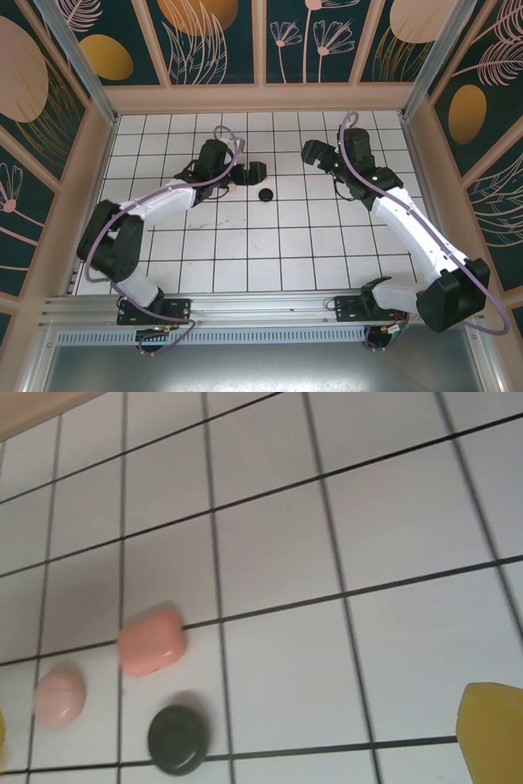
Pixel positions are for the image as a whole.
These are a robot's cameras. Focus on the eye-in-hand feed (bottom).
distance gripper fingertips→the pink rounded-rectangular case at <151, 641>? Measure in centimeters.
Roughly 28.8cm.
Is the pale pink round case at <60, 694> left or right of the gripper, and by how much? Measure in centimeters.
Around 14.1cm left.
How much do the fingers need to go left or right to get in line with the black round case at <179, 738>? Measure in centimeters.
Looks like 3.1cm left.
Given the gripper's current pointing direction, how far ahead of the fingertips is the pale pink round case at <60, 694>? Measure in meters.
0.234m more.
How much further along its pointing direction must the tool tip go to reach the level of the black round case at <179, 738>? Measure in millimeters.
Still 168mm.
